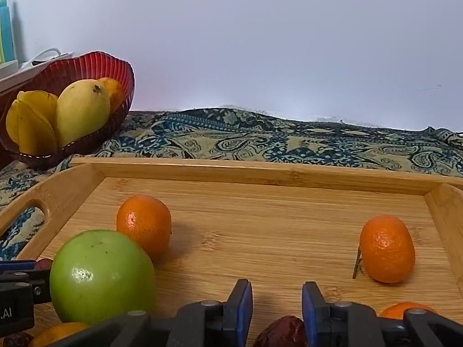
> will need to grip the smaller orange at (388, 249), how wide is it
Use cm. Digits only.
3.3
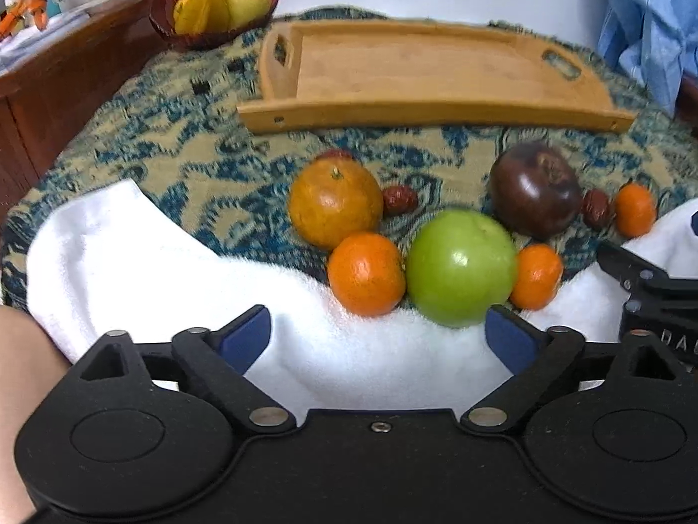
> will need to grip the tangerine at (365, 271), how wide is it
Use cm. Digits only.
3.6
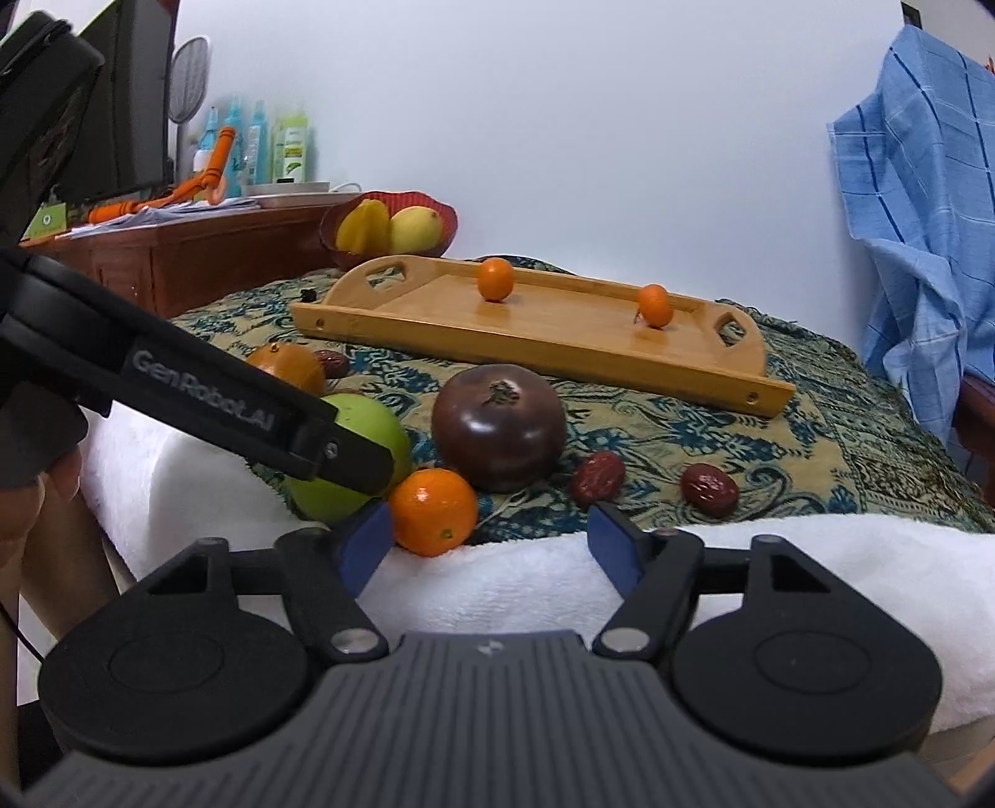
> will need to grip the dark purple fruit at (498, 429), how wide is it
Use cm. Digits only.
6.4
